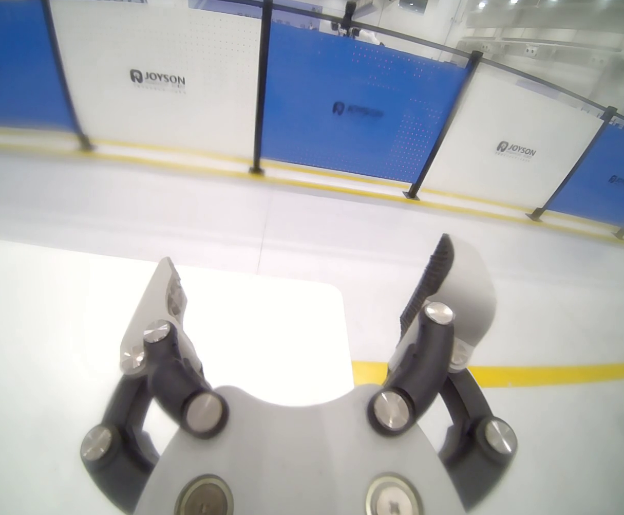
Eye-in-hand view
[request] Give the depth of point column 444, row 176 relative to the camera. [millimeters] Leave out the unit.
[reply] 2244
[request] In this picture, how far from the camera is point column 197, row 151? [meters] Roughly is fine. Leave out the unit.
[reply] 1.99
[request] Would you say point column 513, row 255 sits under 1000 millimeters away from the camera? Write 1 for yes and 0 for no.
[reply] 0
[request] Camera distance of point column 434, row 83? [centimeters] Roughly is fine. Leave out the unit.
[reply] 171
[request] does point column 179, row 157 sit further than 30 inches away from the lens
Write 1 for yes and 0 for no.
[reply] 1
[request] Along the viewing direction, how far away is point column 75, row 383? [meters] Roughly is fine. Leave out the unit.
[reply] 0.30
